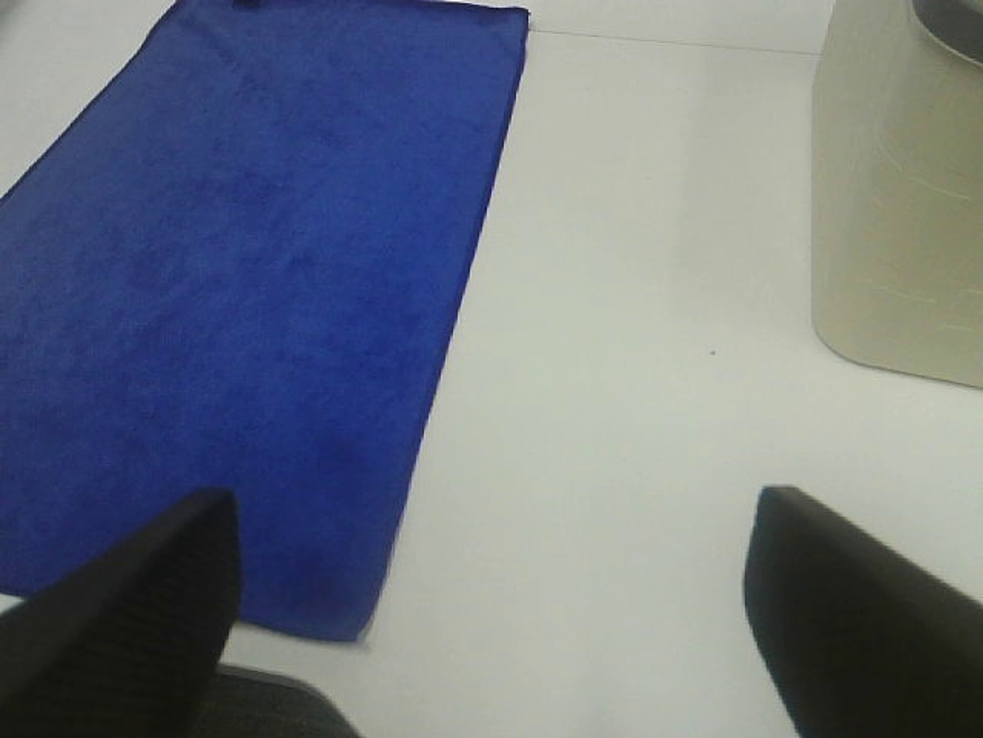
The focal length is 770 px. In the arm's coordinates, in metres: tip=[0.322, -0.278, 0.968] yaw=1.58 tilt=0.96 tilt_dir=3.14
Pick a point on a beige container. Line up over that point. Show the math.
Beige container: at (899, 200)
Where the gripper would land: below the picture
Offset right in the picture: about 0.201 m
Offset up in the picture: about 0.220 m
Picture right, in the arm's axes = (cos(yaw), sin(yaw)) = (cos(1.58), sin(1.58)) = (-0.009, 1.000)
Picture up, in the arm's axes = (-sin(yaw), cos(yaw)) = (-1.000, -0.009)
Move = offset right * picture right + offset up * picture up = 0.201 * (-0.009, 1.000) + 0.220 * (-1.000, -0.009) = (-0.222, 0.199) m
Target = tip + move = (0.322, -0.278) + (-0.222, 0.199) = (0.100, -0.079) m
Length of the move = sqrt((-0.222)^2 + 0.199^2) = 0.298 m
Lined up before moving (within 0.02 m)? 0.298 >= 0.02, so no
